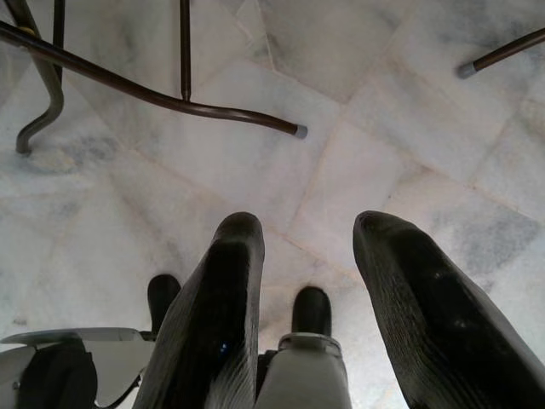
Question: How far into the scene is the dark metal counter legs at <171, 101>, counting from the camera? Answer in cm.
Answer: 57.9 centimeters

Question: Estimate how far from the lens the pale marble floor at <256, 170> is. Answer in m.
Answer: 0.699 meters

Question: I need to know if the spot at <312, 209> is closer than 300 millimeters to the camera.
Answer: no

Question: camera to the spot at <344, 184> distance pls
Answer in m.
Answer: 0.671 meters

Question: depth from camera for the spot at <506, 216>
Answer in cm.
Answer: 62.3 centimeters

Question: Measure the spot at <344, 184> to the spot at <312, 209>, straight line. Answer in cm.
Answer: 7.8 centimeters

